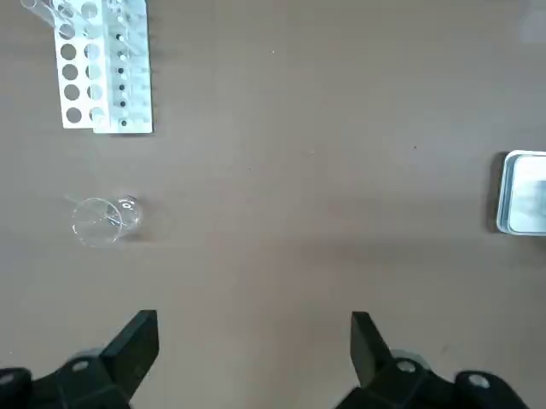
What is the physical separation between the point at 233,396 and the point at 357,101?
60.9 cm

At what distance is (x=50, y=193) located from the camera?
594mm

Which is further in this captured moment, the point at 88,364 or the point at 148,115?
the point at 148,115

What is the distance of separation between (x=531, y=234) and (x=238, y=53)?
0.608 meters

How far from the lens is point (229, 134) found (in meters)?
0.585

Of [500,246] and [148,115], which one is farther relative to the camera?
[500,246]

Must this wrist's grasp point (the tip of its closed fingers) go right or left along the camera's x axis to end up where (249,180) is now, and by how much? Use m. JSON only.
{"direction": "left", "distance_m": 0.036}

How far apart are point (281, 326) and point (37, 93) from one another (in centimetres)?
60.6

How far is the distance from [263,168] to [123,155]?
250 millimetres

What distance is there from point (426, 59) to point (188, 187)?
475 mm

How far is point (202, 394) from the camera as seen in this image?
0.648m

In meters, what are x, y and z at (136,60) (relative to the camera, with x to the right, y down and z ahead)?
(-0.236, -0.253, 0.560)

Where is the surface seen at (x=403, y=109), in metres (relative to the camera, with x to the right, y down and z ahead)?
(0.229, -0.177, 0.583)

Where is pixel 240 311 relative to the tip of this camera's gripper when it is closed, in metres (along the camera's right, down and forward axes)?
(-0.057, 0.143, 0.471)

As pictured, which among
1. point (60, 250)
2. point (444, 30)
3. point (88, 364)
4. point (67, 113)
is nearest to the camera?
point (88, 364)

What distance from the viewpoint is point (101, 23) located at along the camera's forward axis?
475 millimetres

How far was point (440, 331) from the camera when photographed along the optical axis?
638 millimetres

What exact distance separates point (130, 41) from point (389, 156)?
0.488 m

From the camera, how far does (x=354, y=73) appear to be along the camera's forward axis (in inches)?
22.61

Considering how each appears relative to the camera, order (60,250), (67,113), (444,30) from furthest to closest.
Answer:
(60,250)
(444,30)
(67,113)

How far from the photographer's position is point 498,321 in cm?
63.7

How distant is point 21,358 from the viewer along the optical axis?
633 mm

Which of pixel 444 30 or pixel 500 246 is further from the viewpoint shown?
pixel 500 246

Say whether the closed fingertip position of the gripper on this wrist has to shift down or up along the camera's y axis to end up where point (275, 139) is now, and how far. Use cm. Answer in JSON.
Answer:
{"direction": "up", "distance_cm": 17.5}

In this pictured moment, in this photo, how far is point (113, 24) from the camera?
52.7cm

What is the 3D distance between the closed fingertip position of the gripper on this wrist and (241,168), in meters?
0.457

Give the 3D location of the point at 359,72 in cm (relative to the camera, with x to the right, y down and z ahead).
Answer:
(14.9, -23.8, 57.5)
